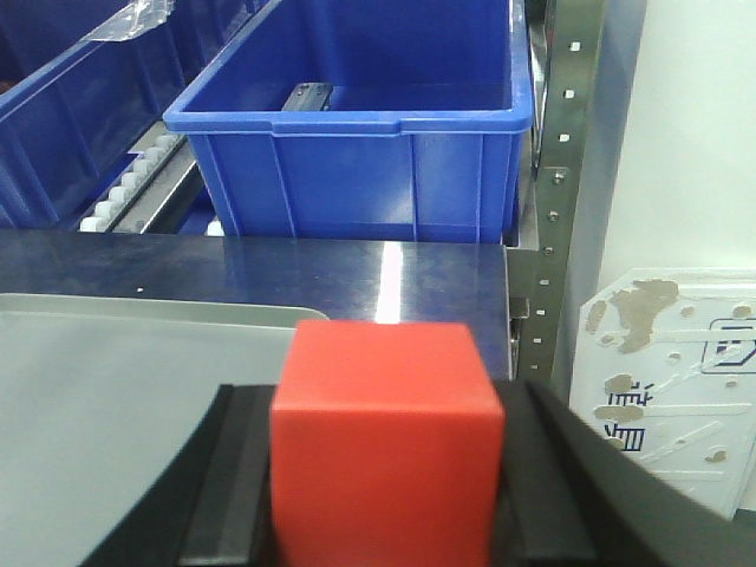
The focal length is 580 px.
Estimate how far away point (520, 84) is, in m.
0.559
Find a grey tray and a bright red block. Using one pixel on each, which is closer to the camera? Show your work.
Grey tray: pixel (93, 389), depth ≈ 44.1 cm
Bright red block: pixel (385, 449), depth ≈ 8.3 cm
Depths: 8.3 < 44.1
Answer: bright red block
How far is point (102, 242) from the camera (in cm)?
64.6
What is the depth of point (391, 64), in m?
0.955
